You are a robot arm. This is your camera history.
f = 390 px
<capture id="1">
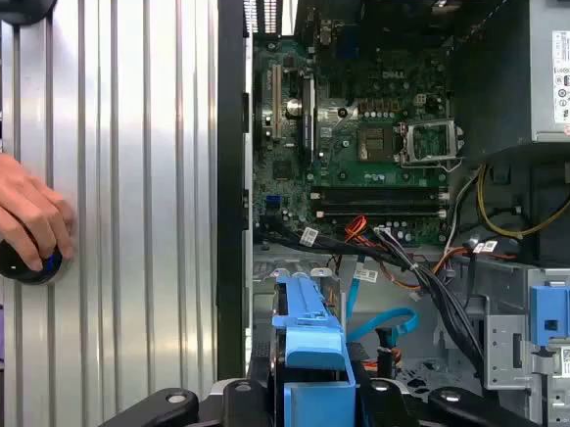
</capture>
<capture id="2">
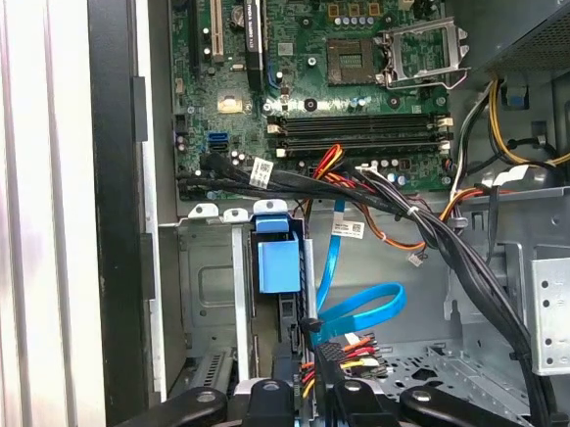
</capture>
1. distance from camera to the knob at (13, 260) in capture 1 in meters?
0.412
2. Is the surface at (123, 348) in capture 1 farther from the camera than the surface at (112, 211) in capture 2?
yes
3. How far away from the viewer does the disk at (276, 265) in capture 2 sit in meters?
0.200
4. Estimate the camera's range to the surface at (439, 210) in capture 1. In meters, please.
0.451
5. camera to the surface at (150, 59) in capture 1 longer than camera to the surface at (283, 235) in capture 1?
yes
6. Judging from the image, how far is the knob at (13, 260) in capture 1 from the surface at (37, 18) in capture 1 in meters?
0.296
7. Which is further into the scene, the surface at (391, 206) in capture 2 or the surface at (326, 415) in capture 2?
surface at (391, 206) in capture 2
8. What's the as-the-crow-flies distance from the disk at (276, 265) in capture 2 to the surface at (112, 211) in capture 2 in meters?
0.083
